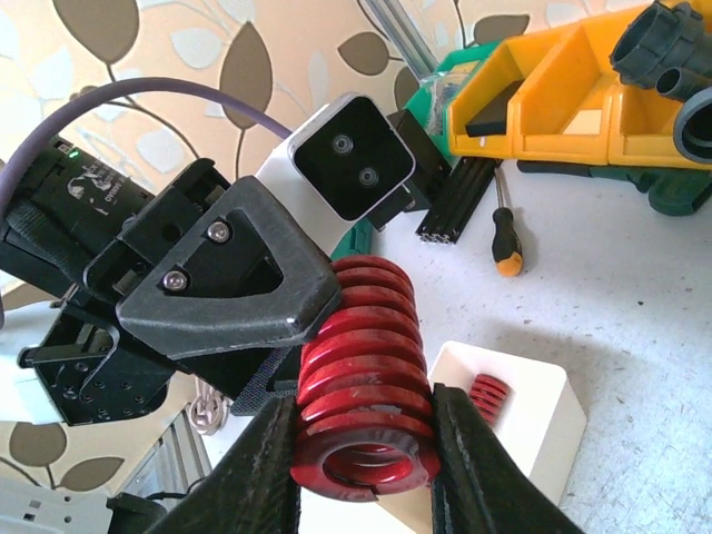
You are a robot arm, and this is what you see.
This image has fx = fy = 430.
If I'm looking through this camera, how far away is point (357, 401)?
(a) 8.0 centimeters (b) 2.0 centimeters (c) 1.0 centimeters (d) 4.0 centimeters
a
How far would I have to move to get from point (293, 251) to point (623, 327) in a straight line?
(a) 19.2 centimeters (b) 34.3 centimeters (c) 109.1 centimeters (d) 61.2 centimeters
b
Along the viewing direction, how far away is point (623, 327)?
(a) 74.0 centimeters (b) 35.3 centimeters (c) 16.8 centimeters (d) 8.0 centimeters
b
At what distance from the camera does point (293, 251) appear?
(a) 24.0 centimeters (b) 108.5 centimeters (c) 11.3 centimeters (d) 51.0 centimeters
c
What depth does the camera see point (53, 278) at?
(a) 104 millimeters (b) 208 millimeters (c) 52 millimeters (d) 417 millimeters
b
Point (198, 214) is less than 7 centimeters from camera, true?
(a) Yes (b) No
b
